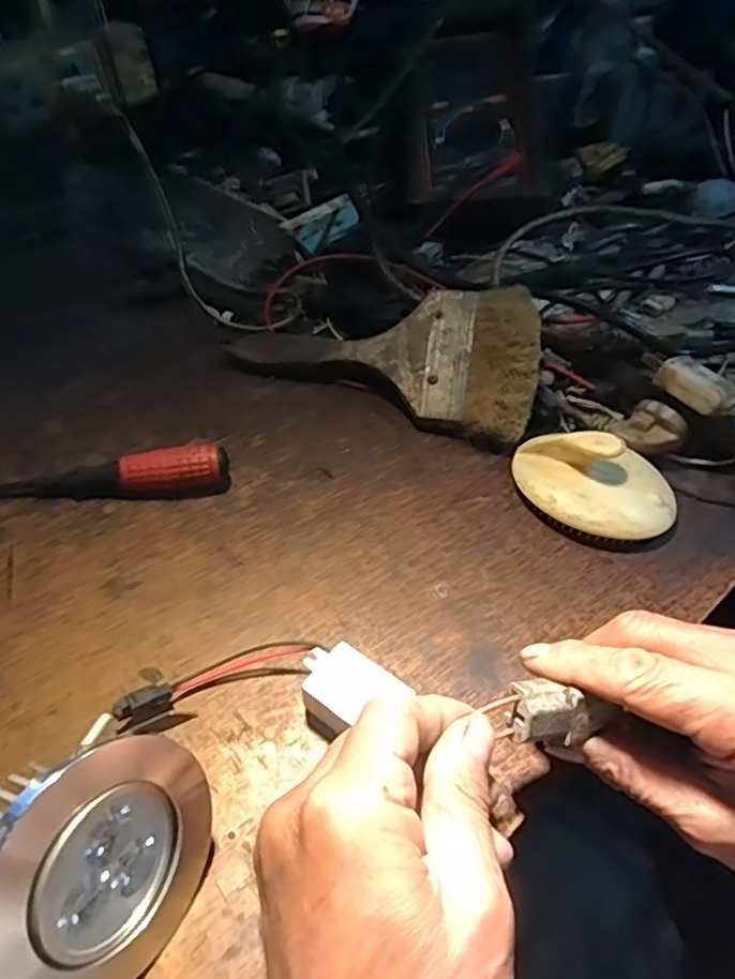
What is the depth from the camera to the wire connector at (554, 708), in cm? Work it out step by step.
Opposite edges: (509, 720), (589, 721)
Actual span parallel to the image plane ≈ 3.1 cm
Apparent span = √((589 - 509)² + (721 - 720)²) = 80 px
Focal length ≈ 670 px
Distance from the camera = focal length × actual span / apparent span = 670 × 3.1 / 80 = 26.0 cm
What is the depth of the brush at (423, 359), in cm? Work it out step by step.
Opposite edges: (227, 347), (525, 434)
Actual span parallel to the image plane ≈ 20.4 cm
Apparent span = √((525 - 227)² + (434 - 347)²) = 310 px
Distance from the camera = focal length × actual span / apparent span = 670 × 20.4 / 310 = 44.1 cm
